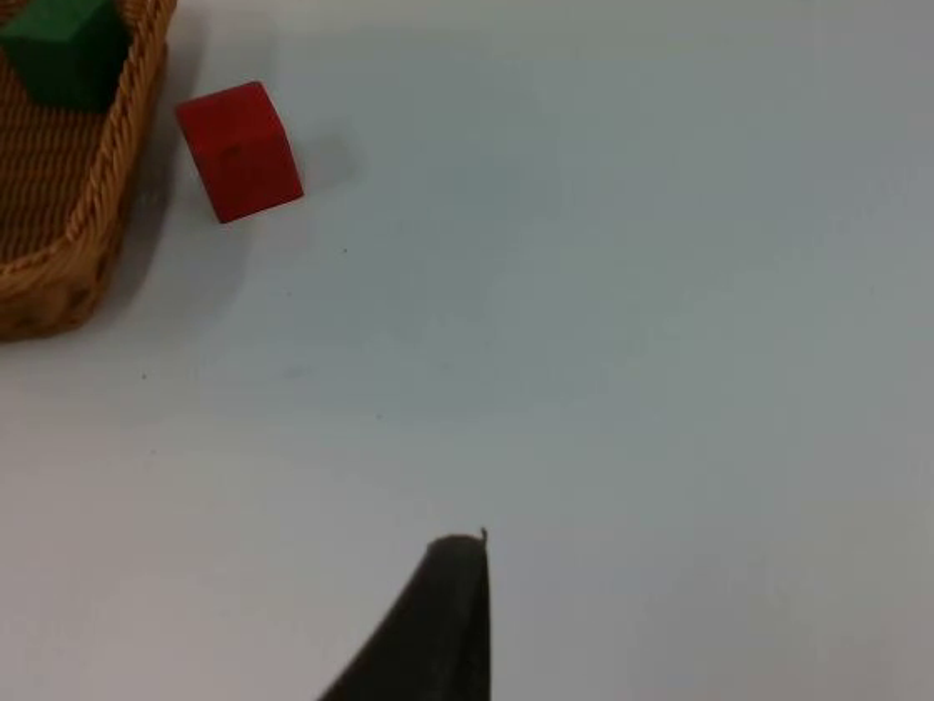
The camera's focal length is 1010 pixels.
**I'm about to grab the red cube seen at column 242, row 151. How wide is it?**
It measures about 1.9 in.

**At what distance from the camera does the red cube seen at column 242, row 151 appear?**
The camera is 21.1 in from the red cube seen at column 242, row 151.

